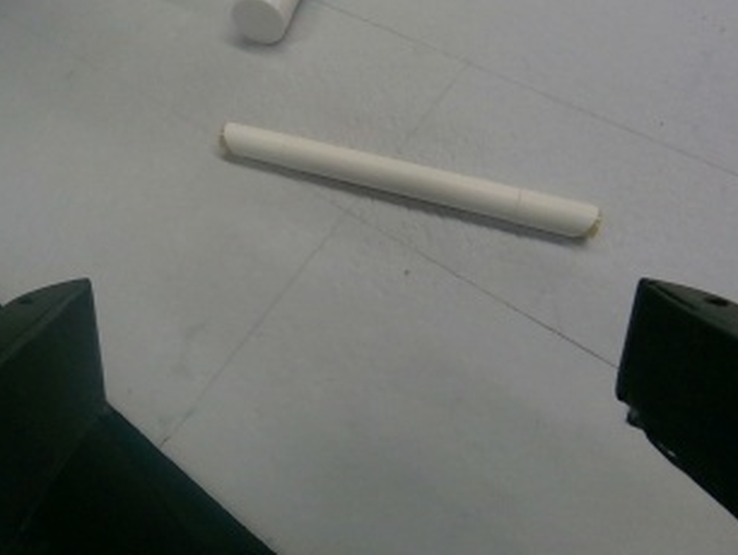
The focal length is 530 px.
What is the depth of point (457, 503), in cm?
16.0
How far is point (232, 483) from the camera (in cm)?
16.9
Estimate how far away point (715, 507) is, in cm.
15.2
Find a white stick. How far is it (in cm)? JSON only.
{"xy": [567, 218], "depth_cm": 18.5}
